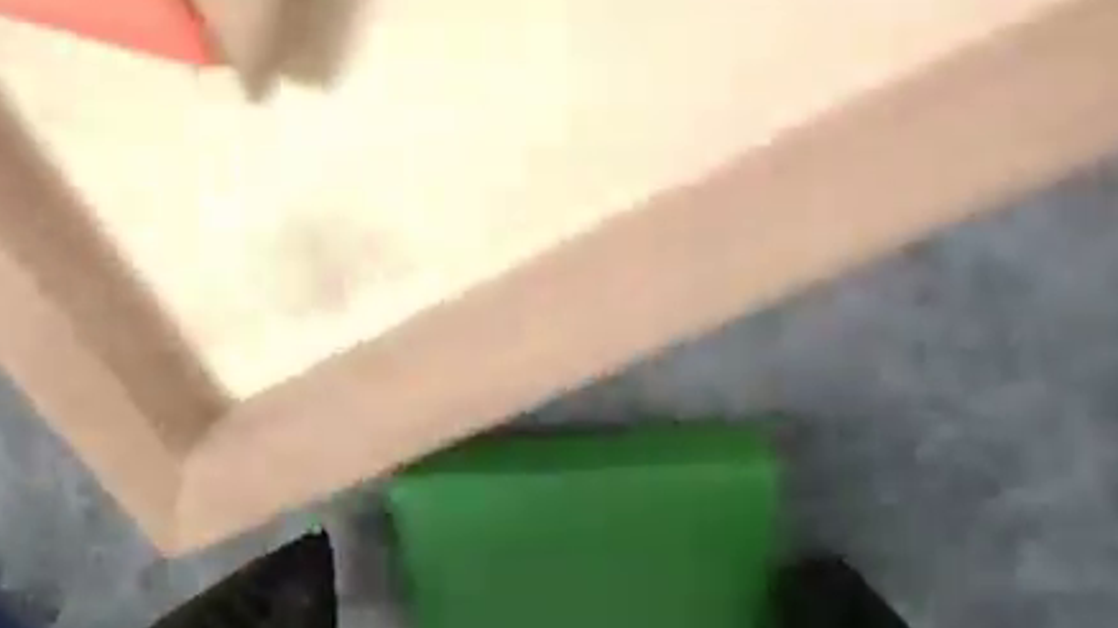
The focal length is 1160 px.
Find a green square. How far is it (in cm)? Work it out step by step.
Pixel: (588, 570)
Opposite edges: (411, 601), (773, 577)
Span in the image = √((773 - 411)² + (601 - 577)²) = 363 px
Physical span ≈ 3.6 cm
Depth = focal length × physical span / span in the image = 1160 × 3.6 / 363 = 11.5 cm
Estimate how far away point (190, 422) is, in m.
0.11
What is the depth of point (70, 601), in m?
0.14
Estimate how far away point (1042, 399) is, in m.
0.11
